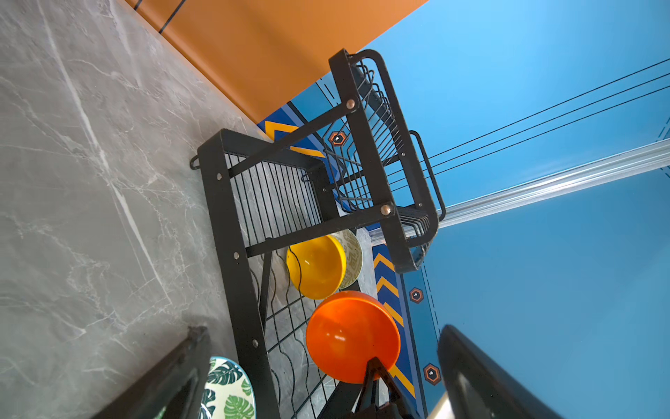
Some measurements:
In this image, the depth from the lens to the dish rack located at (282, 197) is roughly 47 cm.
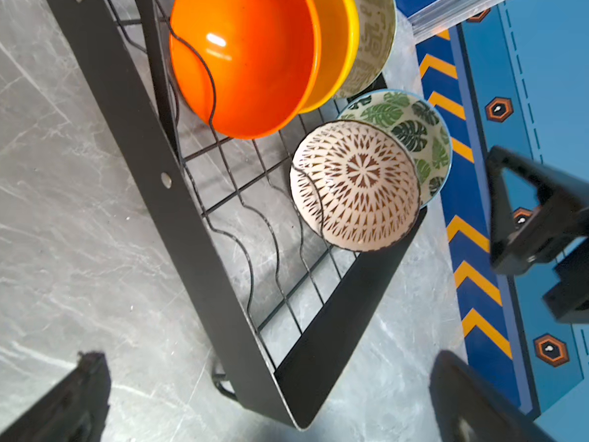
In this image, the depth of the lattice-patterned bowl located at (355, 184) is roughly 31 cm.
